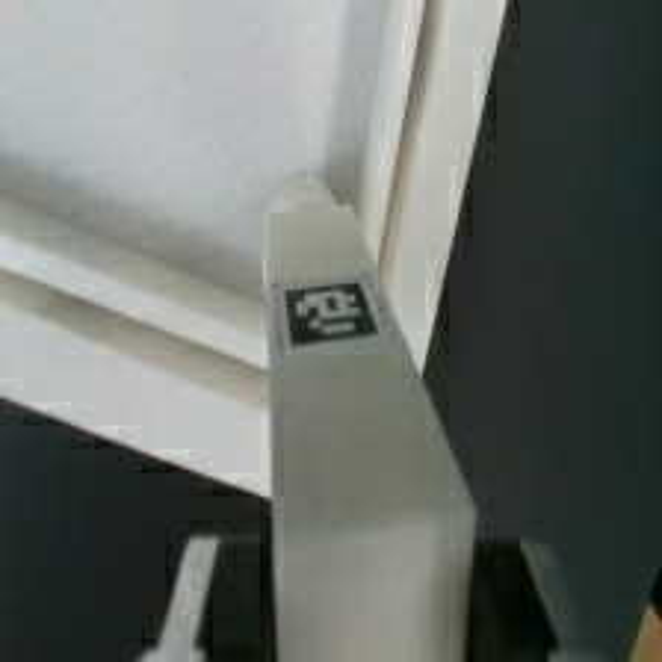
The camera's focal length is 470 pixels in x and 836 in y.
Camera distance of the white square-section leg at pixel (362, 474)?
Answer:
7.6 cm
Depth reading at the black-and-white tag at pixel (326, 314)?
Answer:
11.2 cm
What depth does the camera see the spot at pixel (178, 237) at?
Answer:
18.8 cm
I wonder if the spot at pixel (252, 329) is further away from the camera than the spot at pixel (645, 181). True or false?
Answer:
false
